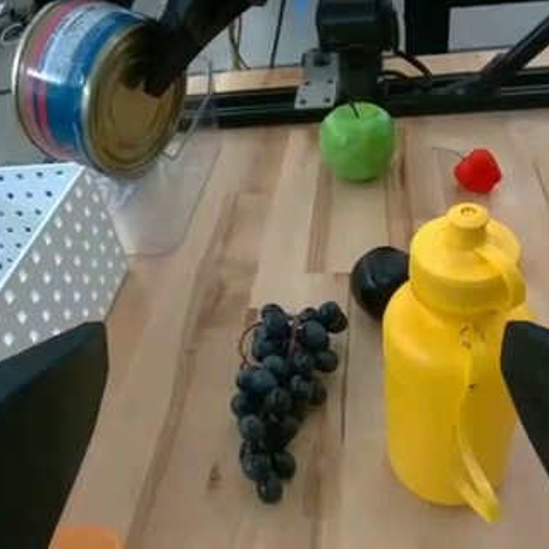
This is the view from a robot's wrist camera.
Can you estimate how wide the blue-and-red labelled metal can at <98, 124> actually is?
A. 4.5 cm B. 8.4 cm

B.

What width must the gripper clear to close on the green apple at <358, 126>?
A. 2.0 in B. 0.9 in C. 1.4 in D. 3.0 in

D.

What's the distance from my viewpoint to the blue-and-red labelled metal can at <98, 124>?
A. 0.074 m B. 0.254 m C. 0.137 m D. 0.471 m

B.

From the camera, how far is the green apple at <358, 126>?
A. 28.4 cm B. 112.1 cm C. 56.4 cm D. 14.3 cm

C.

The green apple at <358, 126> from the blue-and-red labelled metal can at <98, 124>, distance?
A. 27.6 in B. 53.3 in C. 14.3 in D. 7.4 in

C.

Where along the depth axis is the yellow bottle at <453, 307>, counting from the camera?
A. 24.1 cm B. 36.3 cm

A.

